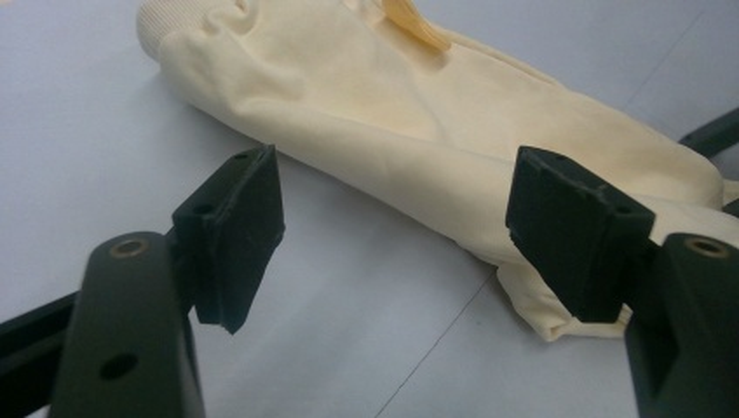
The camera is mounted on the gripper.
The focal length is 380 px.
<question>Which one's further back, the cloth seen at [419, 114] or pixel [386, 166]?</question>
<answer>cloth seen at [419, 114]</answer>
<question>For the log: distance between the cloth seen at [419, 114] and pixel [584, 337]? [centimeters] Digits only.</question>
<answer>13.6</answer>
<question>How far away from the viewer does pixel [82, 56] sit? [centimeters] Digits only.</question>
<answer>20.7</answer>
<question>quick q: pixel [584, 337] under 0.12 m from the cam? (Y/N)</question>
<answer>N</answer>
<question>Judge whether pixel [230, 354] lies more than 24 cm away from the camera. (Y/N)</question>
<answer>N</answer>
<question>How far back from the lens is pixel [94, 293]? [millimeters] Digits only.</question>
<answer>63</answer>
